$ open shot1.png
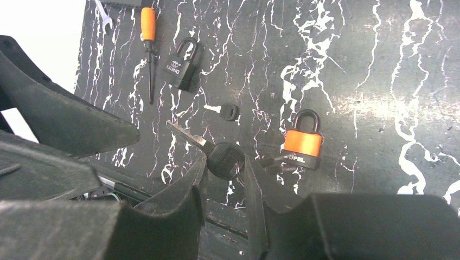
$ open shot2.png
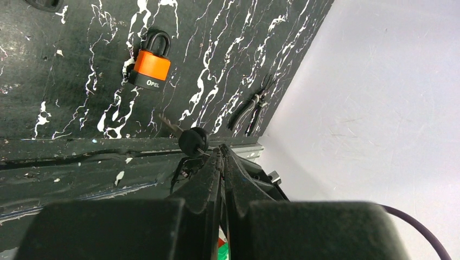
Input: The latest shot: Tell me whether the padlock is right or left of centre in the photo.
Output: left
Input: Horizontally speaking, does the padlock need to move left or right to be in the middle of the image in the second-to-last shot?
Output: left
